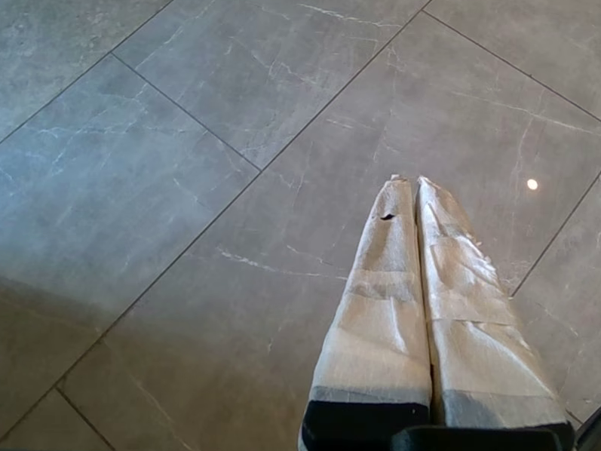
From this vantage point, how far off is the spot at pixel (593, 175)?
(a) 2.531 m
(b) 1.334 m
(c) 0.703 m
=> (c) 0.703 m
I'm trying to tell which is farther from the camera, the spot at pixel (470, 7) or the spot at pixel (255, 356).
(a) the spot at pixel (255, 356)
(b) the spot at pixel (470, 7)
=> (b) the spot at pixel (470, 7)
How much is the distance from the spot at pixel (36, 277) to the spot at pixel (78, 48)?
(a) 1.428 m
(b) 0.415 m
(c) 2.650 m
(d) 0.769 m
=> (b) 0.415 m
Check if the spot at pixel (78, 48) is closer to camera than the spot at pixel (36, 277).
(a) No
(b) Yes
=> (a) No
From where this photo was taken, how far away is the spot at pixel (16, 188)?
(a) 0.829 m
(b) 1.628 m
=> (a) 0.829 m
